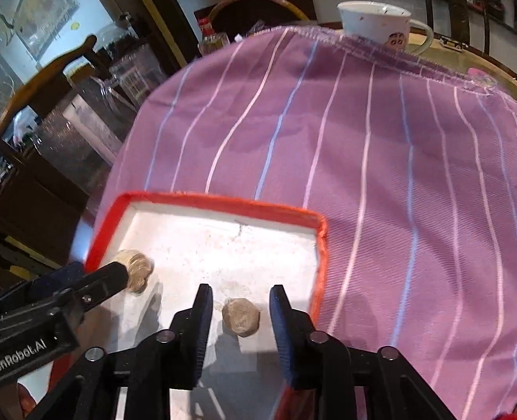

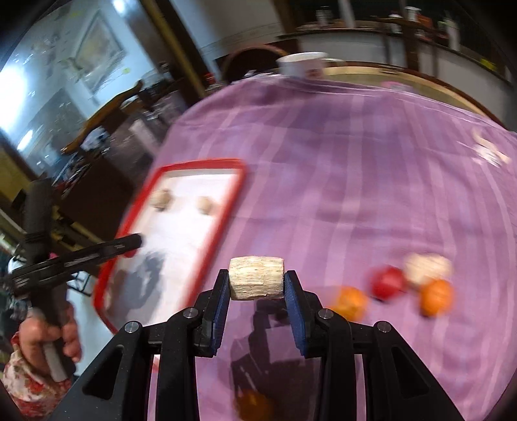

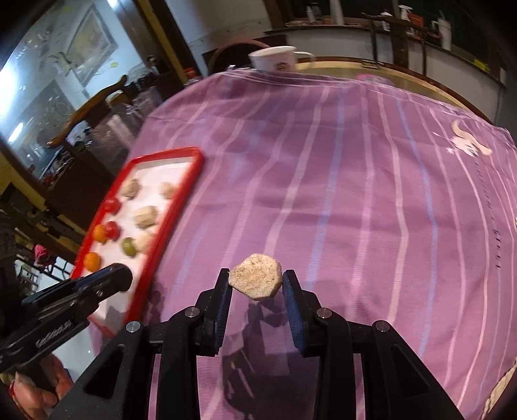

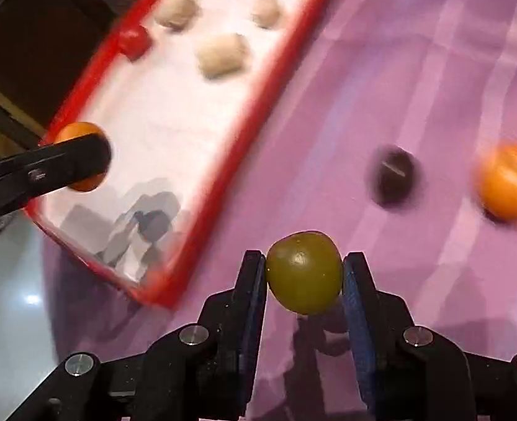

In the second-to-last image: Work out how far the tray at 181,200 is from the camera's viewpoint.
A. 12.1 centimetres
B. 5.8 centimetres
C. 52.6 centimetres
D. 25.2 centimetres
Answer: D.
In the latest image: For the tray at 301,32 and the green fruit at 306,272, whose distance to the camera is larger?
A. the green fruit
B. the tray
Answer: B.
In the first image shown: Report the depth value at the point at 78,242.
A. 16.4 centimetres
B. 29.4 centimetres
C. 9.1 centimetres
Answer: B.
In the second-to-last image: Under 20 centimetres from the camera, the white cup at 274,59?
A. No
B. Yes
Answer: A.
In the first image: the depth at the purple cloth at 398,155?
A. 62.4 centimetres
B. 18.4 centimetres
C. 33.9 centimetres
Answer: B.
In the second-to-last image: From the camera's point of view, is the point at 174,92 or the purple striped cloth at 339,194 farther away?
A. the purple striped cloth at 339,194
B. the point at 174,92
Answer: B.
